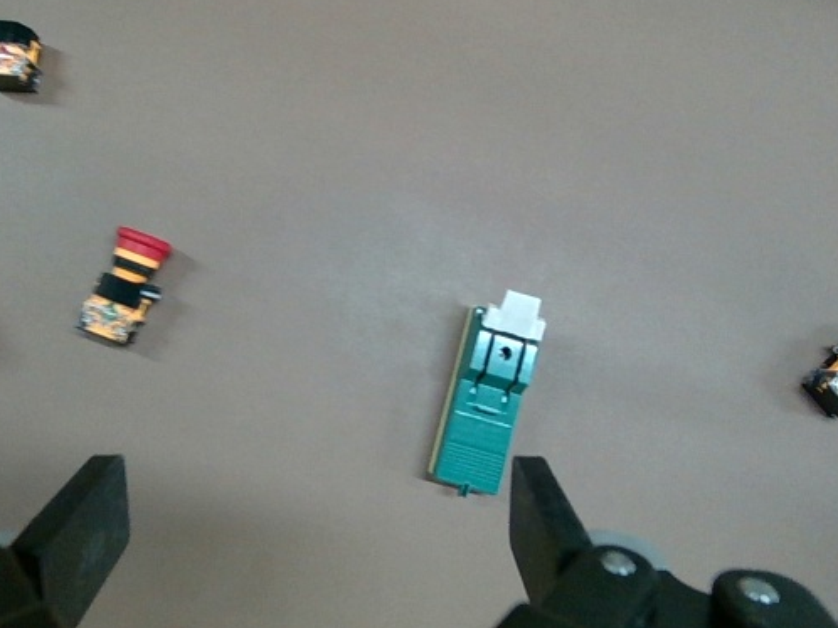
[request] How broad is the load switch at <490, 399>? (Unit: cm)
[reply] For the load switch at <490, 399>, the width is 4.8 centimeters.
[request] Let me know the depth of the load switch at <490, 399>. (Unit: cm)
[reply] From the viewpoint of this photo, the load switch at <490, 399> is 43.3 centimeters away.
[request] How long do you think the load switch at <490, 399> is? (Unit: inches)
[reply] Physically, the load switch at <490, 399> is about 5.4 inches in length.
